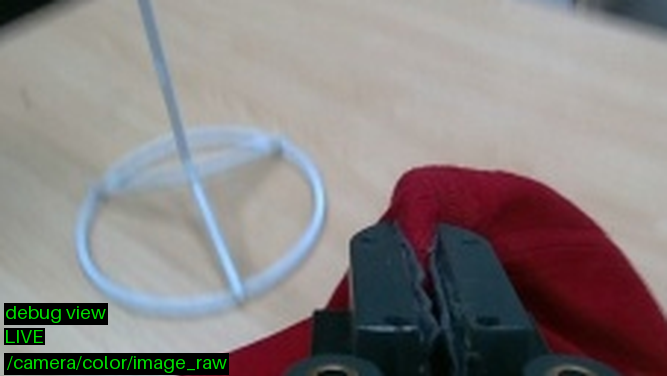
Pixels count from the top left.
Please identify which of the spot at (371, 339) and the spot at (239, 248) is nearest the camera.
the spot at (371, 339)
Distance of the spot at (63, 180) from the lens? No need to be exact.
approx. 389 mm
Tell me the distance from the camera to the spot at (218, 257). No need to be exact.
approx. 318 mm
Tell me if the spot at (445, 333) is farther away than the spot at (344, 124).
nope
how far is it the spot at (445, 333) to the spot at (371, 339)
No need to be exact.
approx. 13 mm
